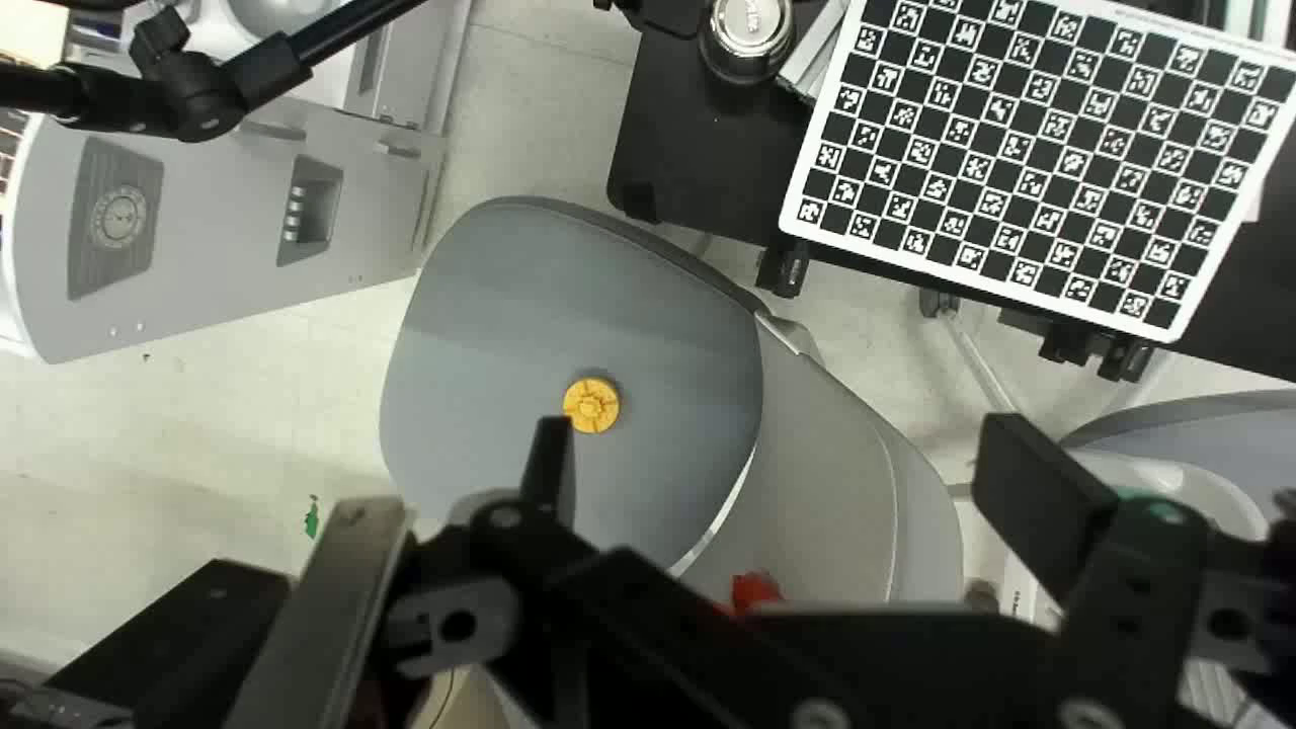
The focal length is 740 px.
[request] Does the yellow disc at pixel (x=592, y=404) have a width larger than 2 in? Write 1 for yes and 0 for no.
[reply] 1
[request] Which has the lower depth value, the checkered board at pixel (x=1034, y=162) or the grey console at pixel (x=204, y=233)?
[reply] checkered board
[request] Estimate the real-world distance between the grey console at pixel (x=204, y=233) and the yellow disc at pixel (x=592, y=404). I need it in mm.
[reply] 480
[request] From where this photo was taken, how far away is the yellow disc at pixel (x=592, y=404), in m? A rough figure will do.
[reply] 0.97
